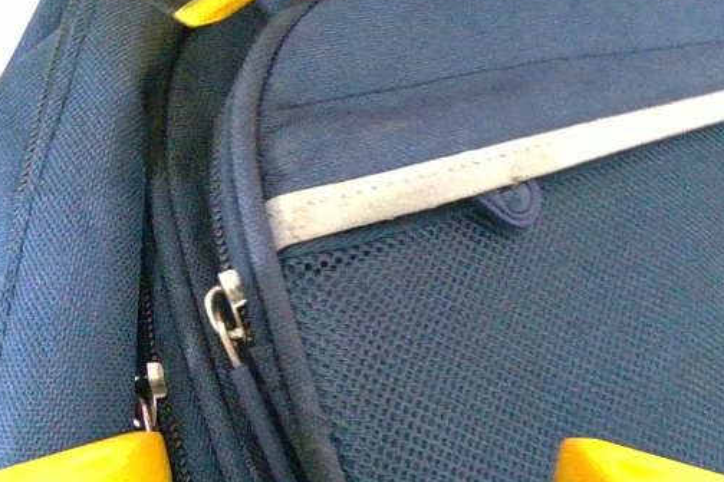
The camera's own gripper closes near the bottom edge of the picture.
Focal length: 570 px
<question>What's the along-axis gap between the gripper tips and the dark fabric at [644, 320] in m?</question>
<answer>0.047 meters</answer>
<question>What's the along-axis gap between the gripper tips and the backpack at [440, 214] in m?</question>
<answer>0.035 meters</answer>
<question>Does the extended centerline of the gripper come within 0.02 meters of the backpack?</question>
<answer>no</answer>
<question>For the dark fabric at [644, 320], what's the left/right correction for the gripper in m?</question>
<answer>right 0.067 meters</answer>
